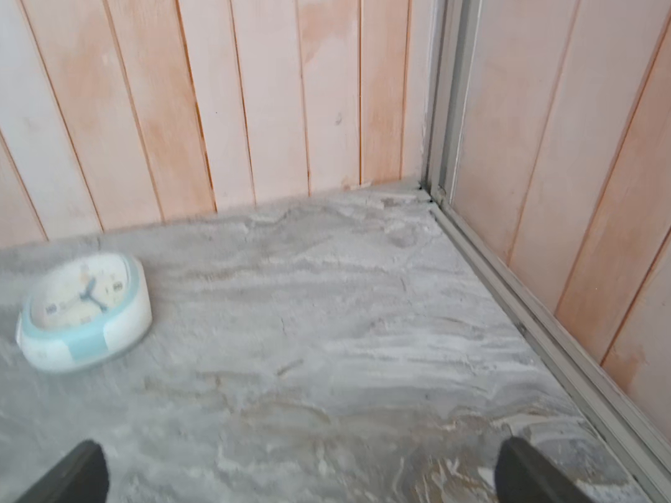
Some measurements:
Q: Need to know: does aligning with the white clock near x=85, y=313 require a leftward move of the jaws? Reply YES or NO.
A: YES.
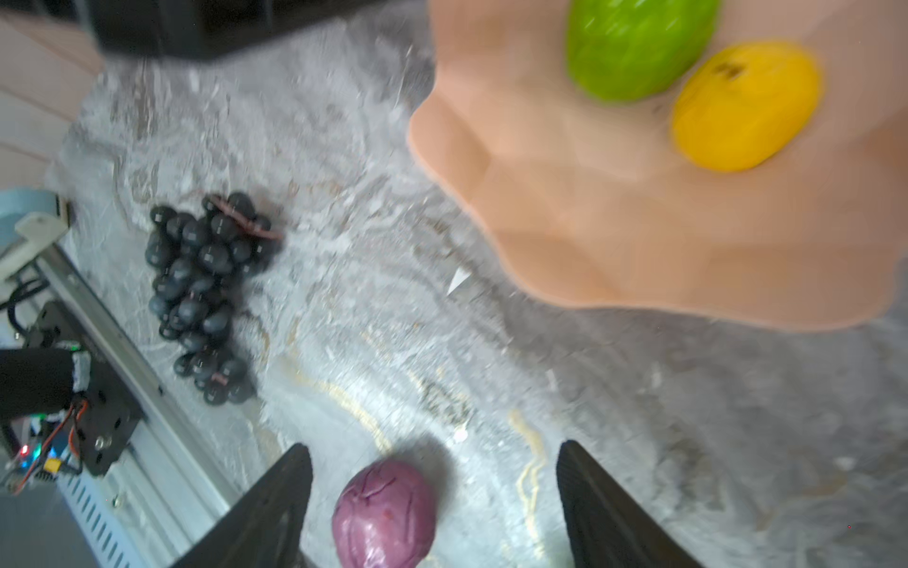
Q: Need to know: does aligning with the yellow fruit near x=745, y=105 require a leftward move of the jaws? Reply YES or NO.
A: NO.
